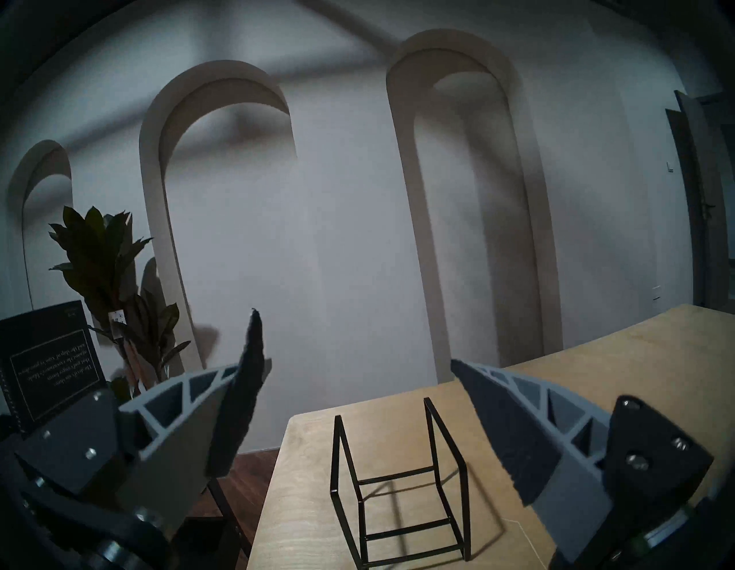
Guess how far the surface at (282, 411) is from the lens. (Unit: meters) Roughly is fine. 1.62 m.
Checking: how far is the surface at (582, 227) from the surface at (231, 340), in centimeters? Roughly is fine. 212 cm.
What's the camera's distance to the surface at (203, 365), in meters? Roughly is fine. 1.56 m.
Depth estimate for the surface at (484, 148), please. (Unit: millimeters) 1566 mm.
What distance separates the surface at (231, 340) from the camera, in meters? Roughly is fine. 1.55 m.
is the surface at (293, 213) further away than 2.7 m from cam No.
